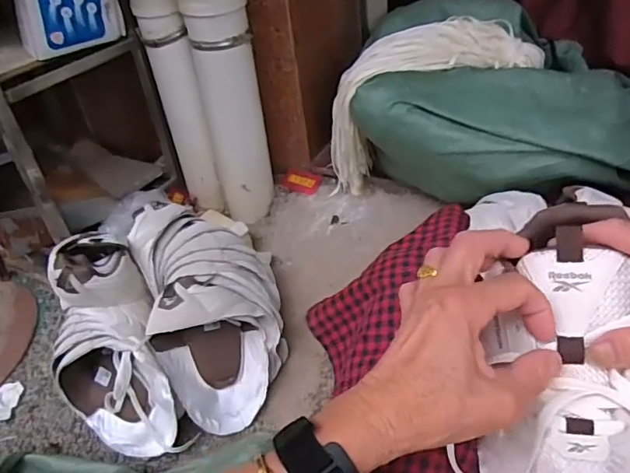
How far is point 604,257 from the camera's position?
0.326 meters

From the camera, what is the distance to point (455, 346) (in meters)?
0.290

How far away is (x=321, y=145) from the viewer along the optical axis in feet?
3.812

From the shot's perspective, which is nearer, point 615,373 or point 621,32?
point 615,373

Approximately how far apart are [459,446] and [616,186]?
2.306 feet

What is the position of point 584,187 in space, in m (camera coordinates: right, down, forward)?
(0.423, -0.076, 0.826)

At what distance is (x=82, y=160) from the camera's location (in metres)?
1.342

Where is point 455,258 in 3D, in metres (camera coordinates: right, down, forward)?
(0.089, 0.014, 0.332)

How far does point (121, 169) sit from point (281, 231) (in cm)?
46.7

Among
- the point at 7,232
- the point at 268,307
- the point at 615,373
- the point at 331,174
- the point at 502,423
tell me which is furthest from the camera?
the point at 331,174

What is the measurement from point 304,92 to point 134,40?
34.9cm

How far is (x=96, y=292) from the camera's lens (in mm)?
864

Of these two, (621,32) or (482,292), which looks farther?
(621,32)

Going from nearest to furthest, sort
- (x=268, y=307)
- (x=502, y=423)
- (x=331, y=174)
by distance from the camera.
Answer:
(x=502, y=423)
(x=268, y=307)
(x=331, y=174)

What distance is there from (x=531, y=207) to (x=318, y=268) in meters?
0.403

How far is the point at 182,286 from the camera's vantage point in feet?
2.786

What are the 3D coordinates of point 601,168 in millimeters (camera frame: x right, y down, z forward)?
(472, -112, 867)

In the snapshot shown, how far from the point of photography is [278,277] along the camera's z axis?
40.78 inches

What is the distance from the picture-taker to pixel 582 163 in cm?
85.8

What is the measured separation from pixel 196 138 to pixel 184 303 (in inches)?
16.28

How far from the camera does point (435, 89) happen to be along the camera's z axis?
85.0cm

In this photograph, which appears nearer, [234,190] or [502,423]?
[502,423]

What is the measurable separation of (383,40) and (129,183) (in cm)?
67.6
